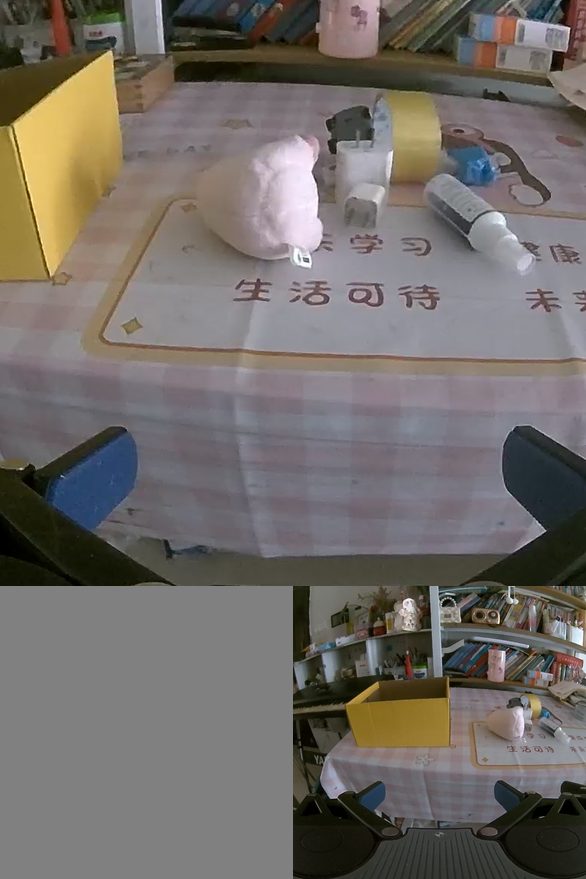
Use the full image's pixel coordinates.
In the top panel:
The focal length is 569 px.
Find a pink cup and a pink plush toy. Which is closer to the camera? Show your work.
Pink cup: at (349, 2), depth ≈ 69.3 cm
Pink plush toy: at (263, 205), depth ≈ 35.3 cm
Depths: 35.3 < 69.3
Closer to the camera: pink plush toy
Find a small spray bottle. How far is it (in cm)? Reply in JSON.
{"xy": [475, 219], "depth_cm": 39.8}
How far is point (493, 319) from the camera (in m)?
0.349
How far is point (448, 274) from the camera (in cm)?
38.7
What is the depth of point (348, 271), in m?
0.386
